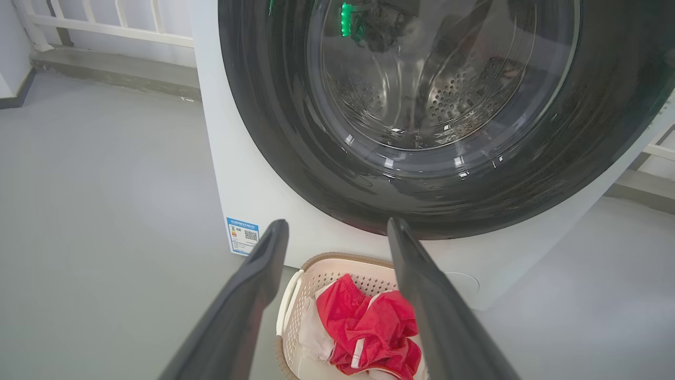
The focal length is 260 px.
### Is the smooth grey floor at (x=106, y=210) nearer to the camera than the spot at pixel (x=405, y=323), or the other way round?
the spot at pixel (x=405, y=323)

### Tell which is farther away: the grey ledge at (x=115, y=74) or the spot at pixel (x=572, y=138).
the grey ledge at (x=115, y=74)

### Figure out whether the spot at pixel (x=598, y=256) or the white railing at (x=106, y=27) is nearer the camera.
the spot at pixel (x=598, y=256)

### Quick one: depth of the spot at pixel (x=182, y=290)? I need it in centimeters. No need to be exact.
55 cm

